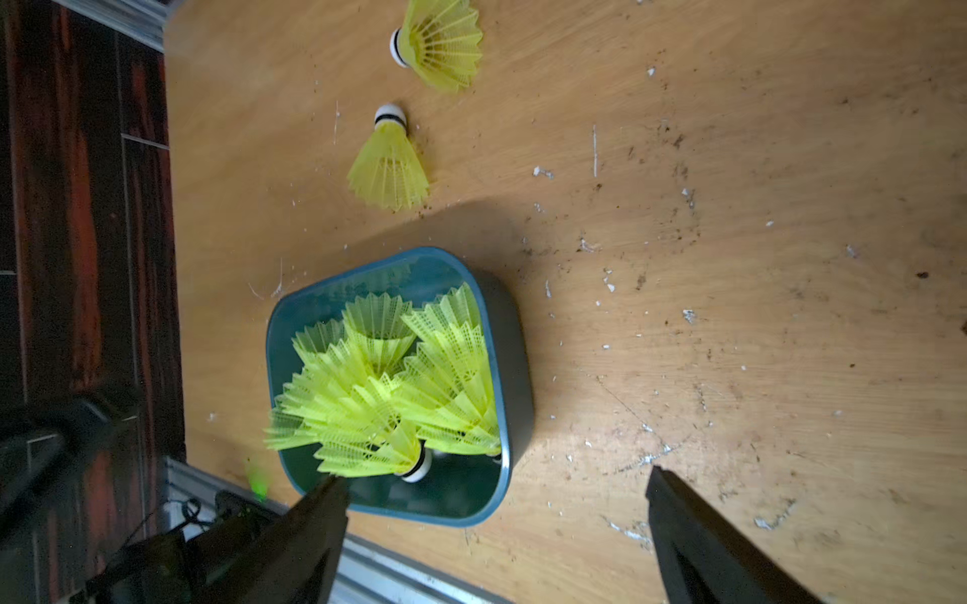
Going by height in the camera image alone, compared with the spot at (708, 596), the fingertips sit higher.
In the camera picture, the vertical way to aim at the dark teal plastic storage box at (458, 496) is down.
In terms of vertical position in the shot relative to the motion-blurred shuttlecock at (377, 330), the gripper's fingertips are further down.
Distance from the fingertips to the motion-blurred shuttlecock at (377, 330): 7.9 inches.
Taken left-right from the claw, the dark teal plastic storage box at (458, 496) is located 0.8 inches left.
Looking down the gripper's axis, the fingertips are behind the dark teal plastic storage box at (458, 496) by 3.3 inches.
